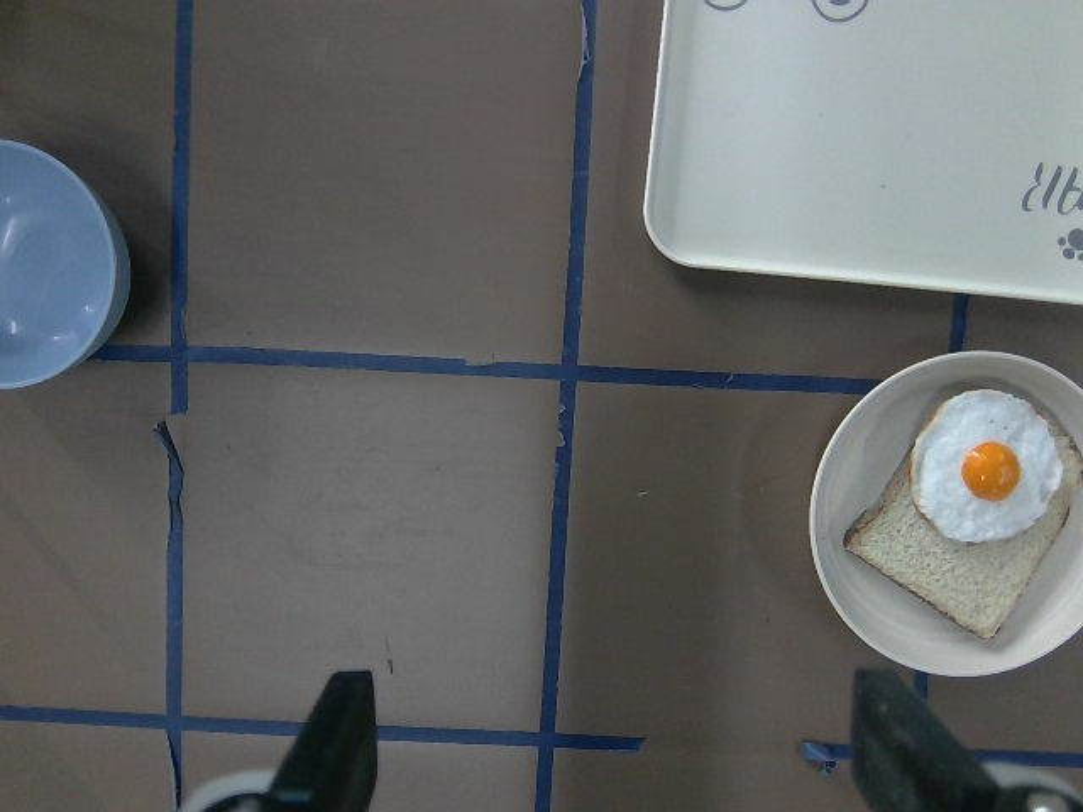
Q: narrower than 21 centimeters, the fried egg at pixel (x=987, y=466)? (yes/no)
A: Yes
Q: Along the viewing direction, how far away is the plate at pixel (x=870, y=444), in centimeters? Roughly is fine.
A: The depth is 49 centimeters.
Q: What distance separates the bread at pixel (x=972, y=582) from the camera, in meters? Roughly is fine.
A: 0.48 meters, roughly.
